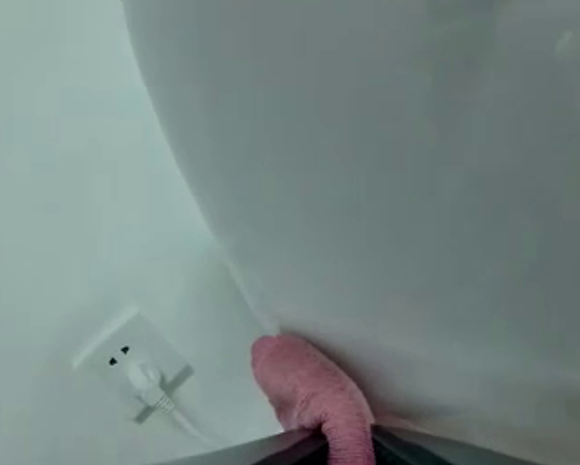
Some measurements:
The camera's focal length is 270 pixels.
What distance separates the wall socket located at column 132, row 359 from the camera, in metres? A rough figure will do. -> 0.24 metres.
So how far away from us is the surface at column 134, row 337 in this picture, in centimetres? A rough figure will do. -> Approximately 24 centimetres.
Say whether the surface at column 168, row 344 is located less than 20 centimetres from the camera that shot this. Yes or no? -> no
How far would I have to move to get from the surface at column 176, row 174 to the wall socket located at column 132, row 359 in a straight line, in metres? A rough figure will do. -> My estimate is 0.18 metres.
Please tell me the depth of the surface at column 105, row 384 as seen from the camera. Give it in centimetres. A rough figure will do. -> Approximately 22 centimetres.
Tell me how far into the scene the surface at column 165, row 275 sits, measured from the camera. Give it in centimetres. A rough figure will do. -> The surface at column 165, row 275 sits about 27 centimetres away.
